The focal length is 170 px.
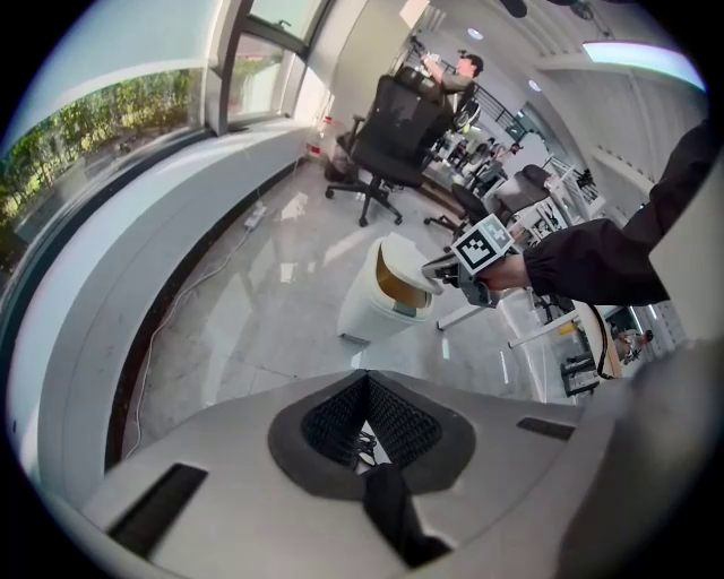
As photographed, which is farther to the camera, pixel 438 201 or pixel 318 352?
pixel 438 201

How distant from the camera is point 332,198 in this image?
122.6 cm

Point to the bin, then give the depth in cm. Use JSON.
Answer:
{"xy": [368, 300], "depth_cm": 43.2}

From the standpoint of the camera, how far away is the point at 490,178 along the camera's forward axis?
3063 mm

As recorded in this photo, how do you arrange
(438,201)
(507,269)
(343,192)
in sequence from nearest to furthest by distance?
(507,269) < (343,192) < (438,201)

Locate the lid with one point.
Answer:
(410, 265)

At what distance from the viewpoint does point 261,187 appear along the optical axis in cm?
90.9

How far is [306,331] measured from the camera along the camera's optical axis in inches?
26.29

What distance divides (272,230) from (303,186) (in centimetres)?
58.0

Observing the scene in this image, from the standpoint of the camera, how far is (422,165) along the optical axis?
3.560ft

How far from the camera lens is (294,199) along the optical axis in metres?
1.06

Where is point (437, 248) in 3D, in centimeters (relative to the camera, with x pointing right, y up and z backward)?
(66.8, 35.9, -145.2)

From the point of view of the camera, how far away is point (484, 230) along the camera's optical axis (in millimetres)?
235

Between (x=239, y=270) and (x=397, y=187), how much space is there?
5.953 ft

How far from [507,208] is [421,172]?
759mm

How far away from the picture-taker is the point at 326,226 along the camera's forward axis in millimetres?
1032

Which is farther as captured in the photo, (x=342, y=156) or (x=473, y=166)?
(x=473, y=166)

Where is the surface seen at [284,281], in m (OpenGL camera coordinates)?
(-0.362, 0.031, -0.740)

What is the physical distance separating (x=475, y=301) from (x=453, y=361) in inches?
29.20
